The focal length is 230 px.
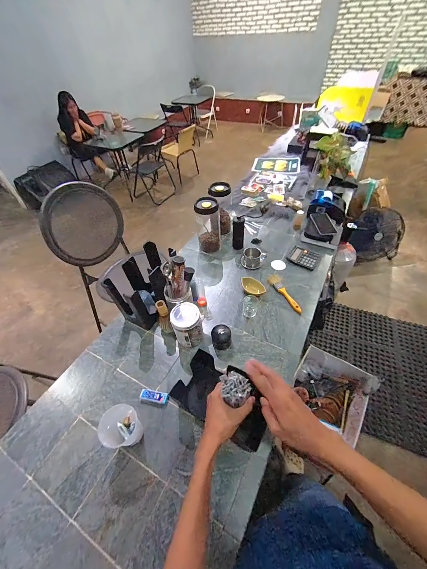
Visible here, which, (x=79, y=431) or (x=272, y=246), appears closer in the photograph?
(x=79, y=431)

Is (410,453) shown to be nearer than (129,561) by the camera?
No

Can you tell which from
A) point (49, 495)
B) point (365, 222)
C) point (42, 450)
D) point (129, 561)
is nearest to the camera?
point (129, 561)

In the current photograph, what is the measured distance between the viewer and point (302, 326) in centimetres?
80.2

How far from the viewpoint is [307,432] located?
0.408 meters

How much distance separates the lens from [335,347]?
71.43 inches

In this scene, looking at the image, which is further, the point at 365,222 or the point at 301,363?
the point at 365,222

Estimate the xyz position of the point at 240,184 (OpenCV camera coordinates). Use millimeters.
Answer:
(174, -648, 1509)

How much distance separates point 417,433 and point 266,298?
146.2cm

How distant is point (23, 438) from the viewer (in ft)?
2.038

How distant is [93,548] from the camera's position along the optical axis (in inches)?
18.99

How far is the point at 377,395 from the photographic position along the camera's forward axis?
1.565m

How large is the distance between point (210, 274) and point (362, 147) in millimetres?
1848

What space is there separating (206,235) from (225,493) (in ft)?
2.911

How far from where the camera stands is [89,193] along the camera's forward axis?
3.957 ft

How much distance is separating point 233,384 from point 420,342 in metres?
2.094

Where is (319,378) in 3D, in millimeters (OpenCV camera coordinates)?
(495, 440, 1091)

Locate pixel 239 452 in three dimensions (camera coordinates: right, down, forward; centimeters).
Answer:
(6.4, 41.6, 57.3)

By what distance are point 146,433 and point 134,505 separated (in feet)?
0.452

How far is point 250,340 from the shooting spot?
2.563ft

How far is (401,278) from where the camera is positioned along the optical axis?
224.2 centimetres

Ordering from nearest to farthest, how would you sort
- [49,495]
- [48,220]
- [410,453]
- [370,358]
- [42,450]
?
[49,495] < [42,450] < [48,220] < [410,453] < [370,358]

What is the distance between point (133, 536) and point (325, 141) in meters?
1.718
